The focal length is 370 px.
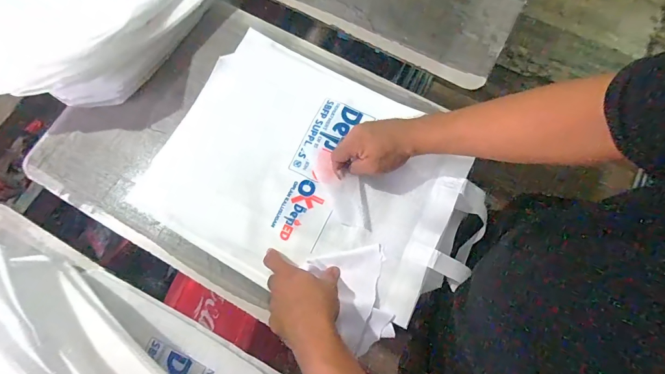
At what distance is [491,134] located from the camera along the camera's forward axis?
40.0 centimetres

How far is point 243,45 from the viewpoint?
1.936 feet

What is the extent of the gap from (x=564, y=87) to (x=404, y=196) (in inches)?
9.19

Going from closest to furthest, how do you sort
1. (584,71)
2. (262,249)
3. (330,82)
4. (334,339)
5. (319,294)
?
1. (334,339)
2. (319,294)
3. (262,249)
4. (330,82)
5. (584,71)

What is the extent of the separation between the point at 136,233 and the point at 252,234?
0.17m

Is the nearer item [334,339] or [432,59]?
[334,339]

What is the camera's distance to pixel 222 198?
53.9 centimetres

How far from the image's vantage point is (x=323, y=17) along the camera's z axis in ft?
2.04

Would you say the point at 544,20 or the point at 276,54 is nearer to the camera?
the point at 276,54

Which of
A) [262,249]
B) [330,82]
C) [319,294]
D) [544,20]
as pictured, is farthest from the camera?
[544,20]

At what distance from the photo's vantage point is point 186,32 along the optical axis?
59.2cm

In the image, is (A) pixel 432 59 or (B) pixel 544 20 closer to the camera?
(A) pixel 432 59

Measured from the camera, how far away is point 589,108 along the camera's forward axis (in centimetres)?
33.3

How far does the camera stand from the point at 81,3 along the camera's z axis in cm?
56.1

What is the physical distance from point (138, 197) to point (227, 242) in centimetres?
14.9

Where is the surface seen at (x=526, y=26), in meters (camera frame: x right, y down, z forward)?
(0.854, -0.706, 1.615)

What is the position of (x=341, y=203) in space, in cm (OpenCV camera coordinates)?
(1.2, 2.3, 51.9)

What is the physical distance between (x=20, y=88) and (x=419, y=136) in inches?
20.75

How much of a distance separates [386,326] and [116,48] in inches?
21.17

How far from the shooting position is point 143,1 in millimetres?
552

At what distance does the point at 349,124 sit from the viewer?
0.56m

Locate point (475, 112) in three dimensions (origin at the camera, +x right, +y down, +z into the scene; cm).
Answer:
(15.9, -8.4, 41.1)

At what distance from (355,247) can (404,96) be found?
0.814ft
